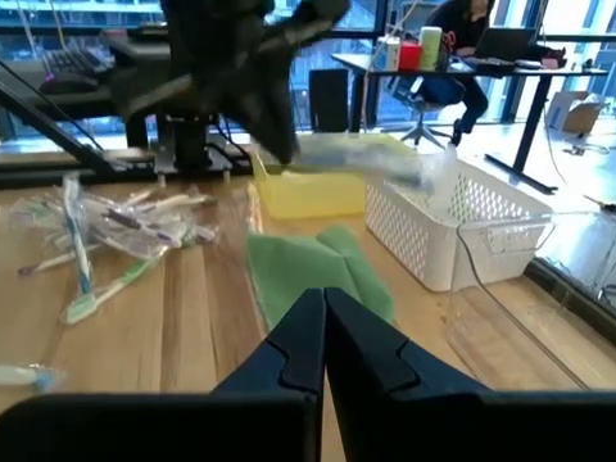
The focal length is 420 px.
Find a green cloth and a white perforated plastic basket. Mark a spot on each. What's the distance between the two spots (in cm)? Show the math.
Green cloth: at (297, 263), depth ~ 44.9 cm
White perforated plastic basket: at (413, 218), depth ~ 43.9 cm
Gap across the image ~ 13.2 cm
Depth gap = 44.9 - 43.9 = 1.0 cm
Straight-line distance = sqrt(gap across the image**2 + depth gap**2) = sqrt(13.2**2 + 1.0**2) = 13.2 cm
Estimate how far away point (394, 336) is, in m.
0.08
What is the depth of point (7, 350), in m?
0.35
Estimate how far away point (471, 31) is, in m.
2.79
